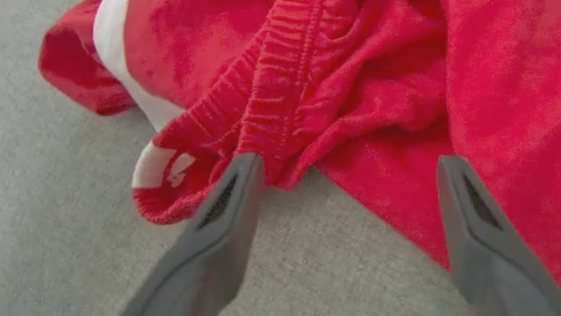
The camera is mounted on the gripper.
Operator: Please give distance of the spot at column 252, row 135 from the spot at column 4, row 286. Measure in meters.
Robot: The distance is about 0.15 metres.
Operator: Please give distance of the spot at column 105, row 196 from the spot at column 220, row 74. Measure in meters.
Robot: The distance is about 0.09 metres.
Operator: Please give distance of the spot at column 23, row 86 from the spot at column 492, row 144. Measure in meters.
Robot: The distance is about 0.27 metres.
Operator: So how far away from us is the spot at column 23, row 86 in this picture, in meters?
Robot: I'd estimate 0.29 metres.
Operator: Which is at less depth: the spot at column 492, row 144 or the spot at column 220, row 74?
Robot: The spot at column 492, row 144 is nearer the lens.
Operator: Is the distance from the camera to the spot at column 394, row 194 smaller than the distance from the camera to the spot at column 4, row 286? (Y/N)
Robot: Y.
